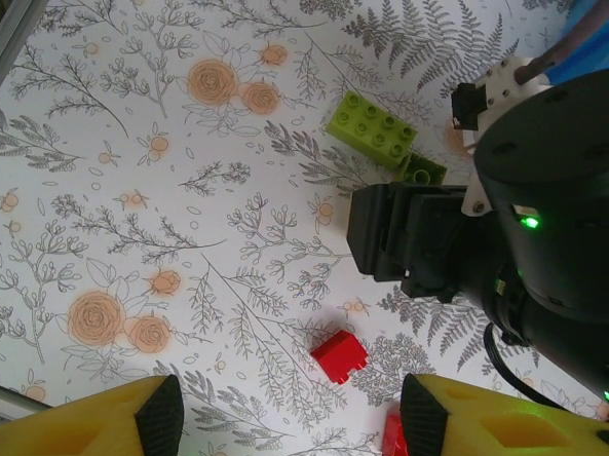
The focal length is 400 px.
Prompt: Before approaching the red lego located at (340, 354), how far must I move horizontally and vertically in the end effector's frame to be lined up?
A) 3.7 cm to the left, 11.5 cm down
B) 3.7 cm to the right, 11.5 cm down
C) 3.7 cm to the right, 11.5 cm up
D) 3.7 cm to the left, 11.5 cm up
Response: B

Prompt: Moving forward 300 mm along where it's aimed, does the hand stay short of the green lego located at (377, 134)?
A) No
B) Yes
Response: A

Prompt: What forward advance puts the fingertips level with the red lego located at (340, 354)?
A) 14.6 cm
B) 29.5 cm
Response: A

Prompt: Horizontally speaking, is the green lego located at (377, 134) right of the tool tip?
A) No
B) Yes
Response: B

